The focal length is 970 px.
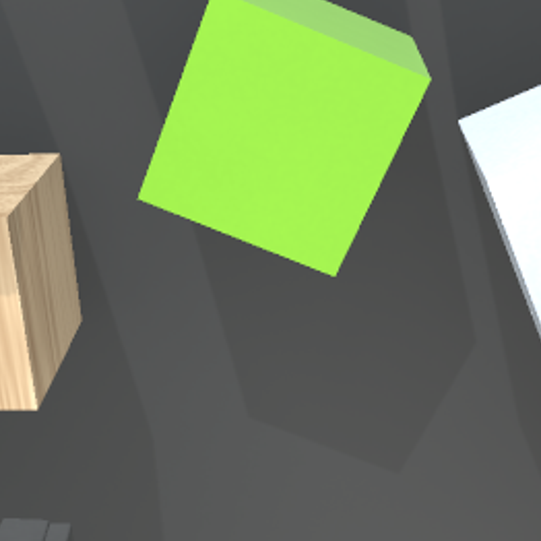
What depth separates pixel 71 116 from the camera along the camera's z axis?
0.135 m

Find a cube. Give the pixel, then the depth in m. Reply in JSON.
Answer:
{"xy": [283, 118], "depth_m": 0.108}

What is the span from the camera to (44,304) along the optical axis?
0.127m

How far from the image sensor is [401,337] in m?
0.146

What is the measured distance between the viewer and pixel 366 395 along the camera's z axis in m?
0.150

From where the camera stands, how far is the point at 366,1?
0.418ft

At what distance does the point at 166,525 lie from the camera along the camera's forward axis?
6.37 inches
